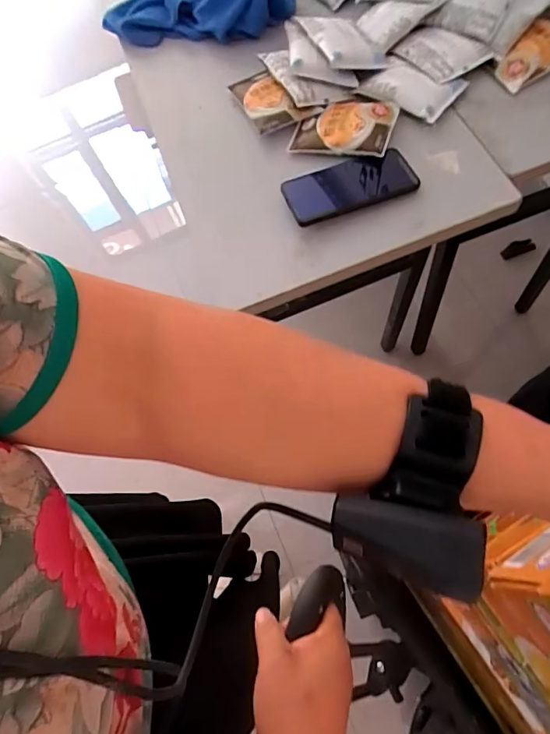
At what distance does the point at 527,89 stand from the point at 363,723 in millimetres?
1267

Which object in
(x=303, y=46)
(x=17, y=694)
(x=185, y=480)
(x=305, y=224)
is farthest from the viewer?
(x=185, y=480)

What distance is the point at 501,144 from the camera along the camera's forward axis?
594 millimetres

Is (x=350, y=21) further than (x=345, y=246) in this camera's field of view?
Yes

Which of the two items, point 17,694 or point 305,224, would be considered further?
point 305,224

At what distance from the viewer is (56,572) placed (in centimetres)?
20.5

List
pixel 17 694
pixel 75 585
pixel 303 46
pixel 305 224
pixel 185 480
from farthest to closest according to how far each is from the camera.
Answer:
pixel 185 480 > pixel 303 46 > pixel 305 224 > pixel 75 585 > pixel 17 694

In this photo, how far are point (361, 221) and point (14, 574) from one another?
1.687 ft

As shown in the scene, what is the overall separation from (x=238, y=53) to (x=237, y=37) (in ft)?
0.086

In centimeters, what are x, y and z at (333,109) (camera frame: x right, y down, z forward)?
(8.0, -34.9, 61.9)

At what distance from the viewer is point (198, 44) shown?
0.748 m

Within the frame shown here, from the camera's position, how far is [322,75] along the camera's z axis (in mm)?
622

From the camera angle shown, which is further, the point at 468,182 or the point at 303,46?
the point at 303,46

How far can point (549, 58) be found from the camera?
1.970 feet

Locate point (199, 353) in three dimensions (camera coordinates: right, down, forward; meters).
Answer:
(-0.038, -0.007, 0.229)

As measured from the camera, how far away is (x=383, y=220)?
22.41 inches

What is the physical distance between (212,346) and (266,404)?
0.131 feet

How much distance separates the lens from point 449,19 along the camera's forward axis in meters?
0.629

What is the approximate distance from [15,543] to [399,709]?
1.169 m

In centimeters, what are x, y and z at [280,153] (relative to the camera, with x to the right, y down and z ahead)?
(0.8, -30.2, 64.7)

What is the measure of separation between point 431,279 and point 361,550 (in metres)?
0.825

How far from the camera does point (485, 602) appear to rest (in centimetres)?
49.4

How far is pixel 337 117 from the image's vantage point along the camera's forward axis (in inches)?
24.20
